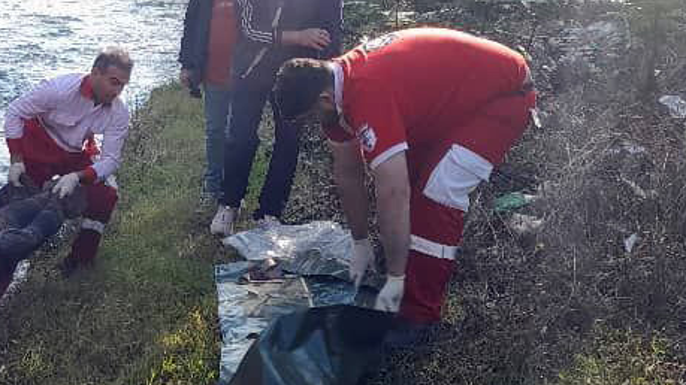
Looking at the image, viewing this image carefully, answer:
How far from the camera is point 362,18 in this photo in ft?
22.3

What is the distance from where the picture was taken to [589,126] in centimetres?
595

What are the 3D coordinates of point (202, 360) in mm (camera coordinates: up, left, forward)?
(-771, 648, 4243)

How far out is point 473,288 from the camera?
467 cm

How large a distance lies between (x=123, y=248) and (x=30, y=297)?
0.67 metres

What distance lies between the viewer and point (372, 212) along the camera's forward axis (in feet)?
17.6

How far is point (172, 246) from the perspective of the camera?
18.2 ft

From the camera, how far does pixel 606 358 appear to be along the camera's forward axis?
4.01m

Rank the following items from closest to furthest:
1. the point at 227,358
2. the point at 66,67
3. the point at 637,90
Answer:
the point at 227,358 → the point at 637,90 → the point at 66,67

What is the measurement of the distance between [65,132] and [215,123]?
1.10 m

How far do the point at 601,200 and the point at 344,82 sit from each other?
5.98 ft

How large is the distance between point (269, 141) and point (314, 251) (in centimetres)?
329

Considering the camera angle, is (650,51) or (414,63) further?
(650,51)

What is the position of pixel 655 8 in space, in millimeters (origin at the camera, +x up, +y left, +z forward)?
(1404, -2319, 7355)

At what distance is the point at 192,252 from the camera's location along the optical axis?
5.40 m

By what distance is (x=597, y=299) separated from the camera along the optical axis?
4378 millimetres

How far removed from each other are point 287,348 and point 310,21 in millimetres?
2208

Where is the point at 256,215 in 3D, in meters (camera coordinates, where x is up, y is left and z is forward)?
(-0.14, 0.53, 5.58)

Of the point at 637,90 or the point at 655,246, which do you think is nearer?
the point at 655,246

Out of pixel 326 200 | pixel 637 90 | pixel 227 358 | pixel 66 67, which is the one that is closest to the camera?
pixel 227 358

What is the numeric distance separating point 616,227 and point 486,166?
1.17m

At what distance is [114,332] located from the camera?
462 centimetres

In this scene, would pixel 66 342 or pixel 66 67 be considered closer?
pixel 66 342
